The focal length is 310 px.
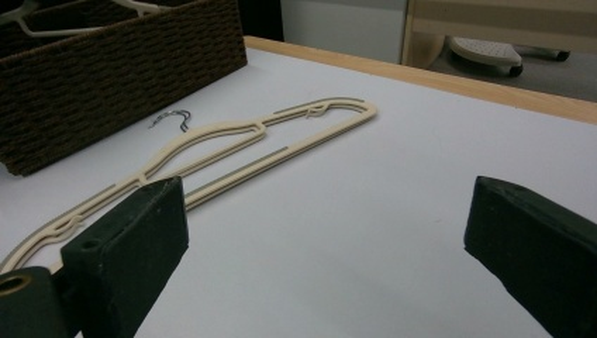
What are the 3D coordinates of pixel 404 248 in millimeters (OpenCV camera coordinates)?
(85, 64, 244)

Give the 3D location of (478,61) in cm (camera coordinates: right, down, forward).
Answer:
(96.7, -57.7, 163.3)

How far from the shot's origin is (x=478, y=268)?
0.225 m

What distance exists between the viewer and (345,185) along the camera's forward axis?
303 millimetres

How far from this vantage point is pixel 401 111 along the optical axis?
1.275ft

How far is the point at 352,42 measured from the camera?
155.9 cm

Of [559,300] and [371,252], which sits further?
[371,252]

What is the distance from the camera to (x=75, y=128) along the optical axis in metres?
0.379

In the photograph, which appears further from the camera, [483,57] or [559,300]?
[483,57]

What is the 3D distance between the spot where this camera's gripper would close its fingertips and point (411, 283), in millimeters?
152

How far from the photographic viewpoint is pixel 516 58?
155.0 centimetres

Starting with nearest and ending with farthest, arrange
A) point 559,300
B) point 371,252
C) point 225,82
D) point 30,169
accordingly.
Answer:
point 559,300 → point 371,252 → point 30,169 → point 225,82

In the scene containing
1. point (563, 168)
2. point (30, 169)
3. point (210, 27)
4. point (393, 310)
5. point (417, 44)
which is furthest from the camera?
point (417, 44)

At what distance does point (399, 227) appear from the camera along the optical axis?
0.848 ft

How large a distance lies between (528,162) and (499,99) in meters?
0.160

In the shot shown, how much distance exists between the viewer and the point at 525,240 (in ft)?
0.238

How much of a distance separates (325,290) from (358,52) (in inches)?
60.75

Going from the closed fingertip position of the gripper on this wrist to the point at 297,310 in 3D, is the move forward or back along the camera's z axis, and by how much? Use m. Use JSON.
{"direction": "forward", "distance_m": 0.102}

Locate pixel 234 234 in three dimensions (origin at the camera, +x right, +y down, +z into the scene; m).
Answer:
(-0.056, 0.058, 0.270)

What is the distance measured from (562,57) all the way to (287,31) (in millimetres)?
1497

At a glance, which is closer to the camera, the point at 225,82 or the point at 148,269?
the point at 148,269

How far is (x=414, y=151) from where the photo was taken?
33.1 cm

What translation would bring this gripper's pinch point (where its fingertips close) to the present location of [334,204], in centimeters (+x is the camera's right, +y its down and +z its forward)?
(2.5, 2.7, 17.3)

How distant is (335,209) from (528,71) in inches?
73.98

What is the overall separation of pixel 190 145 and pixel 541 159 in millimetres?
385

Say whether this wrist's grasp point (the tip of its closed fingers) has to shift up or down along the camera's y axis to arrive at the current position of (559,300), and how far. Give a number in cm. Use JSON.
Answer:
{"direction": "down", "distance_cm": 2.2}

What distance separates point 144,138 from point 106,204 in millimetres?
119
